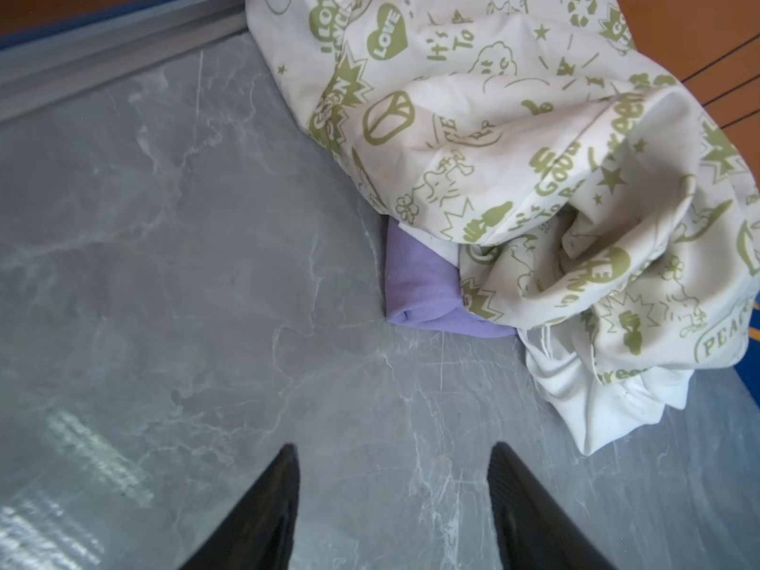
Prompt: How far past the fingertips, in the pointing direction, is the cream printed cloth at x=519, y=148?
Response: 9.3 cm.

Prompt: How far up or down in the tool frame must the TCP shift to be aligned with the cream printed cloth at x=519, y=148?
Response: Up: 7.2 cm.

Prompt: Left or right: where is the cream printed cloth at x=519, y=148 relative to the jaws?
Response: Right.

